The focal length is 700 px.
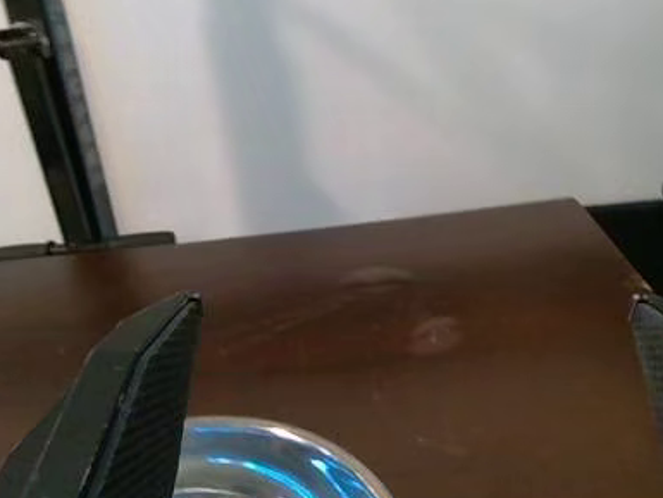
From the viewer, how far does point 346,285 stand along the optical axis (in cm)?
50.5

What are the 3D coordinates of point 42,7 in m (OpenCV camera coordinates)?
(-0.319, -0.266, 0.763)

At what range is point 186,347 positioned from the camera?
10.2 cm

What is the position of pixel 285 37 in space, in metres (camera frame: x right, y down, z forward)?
(-0.062, -0.280, 0.915)

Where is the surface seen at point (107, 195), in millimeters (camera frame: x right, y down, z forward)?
(-292, -70, 910)

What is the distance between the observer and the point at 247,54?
0.926 meters

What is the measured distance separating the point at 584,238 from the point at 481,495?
0.302 meters

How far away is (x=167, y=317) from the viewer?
100 millimetres

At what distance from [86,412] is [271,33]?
88.9 cm

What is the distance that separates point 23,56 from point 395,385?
0.600 metres

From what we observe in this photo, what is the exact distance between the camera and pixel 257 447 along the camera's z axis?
276mm

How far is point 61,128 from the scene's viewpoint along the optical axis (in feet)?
2.628

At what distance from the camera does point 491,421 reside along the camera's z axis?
0.334 meters

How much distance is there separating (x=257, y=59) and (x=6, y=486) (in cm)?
90.3

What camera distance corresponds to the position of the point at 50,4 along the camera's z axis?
30.67 inches

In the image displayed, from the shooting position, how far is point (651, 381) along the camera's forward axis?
0.353ft

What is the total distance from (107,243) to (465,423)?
0.635m

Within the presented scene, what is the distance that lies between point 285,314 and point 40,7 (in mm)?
511

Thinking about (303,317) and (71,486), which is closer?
(71,486)
